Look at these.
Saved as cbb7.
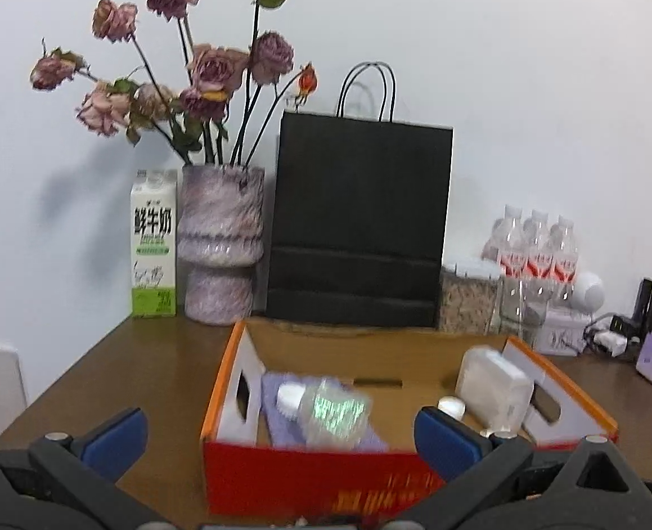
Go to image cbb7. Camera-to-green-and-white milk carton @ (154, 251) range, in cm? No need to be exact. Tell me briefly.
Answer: Roughly 62 centimetres.
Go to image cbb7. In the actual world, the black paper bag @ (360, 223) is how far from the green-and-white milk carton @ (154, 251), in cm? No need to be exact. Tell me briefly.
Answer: The distance is about 32 centimetres.
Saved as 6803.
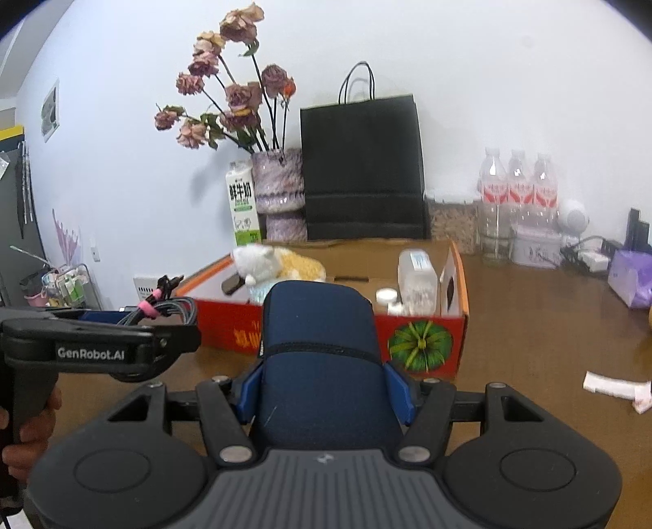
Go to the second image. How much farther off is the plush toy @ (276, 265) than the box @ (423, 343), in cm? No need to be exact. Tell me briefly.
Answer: About 15 centimetres.
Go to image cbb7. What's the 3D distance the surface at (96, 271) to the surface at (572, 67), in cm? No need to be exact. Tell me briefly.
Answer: My estimate is 102 centimetres.
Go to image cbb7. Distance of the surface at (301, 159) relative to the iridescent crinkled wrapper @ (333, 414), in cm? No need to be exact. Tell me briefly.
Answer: It's about 39 centimetres.
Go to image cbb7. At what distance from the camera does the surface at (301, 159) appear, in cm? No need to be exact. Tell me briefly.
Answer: Estimated at 59 centimetres.
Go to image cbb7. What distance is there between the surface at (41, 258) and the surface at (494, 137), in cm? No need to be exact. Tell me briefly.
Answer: About 90 centimetres, straight-line.
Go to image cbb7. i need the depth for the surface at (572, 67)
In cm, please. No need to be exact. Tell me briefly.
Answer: Estimated at 67 centimetres.
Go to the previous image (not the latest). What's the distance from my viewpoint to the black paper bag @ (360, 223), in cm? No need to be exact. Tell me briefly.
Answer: 61 centimetres or so.
